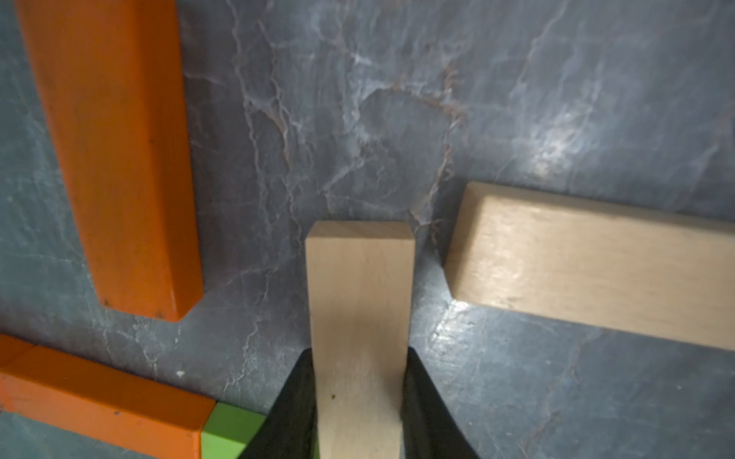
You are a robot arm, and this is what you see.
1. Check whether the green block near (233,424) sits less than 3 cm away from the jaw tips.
no
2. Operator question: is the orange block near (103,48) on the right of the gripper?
no
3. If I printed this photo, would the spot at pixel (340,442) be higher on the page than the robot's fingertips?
No.
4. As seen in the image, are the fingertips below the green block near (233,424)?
No.
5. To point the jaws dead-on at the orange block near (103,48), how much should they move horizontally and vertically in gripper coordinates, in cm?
Shift 6.5 cm left and 9.5 cm up.
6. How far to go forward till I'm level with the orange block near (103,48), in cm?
1.2 cm or so.
